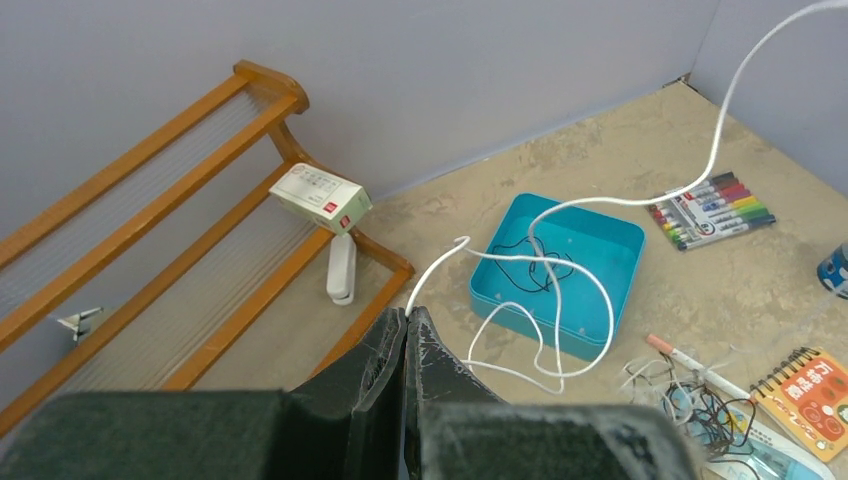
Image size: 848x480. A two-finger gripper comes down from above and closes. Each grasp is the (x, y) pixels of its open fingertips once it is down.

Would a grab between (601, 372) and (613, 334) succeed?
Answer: No

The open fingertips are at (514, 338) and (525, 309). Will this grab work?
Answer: Yes

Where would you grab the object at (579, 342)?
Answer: [[528, 347], [541, 312]]

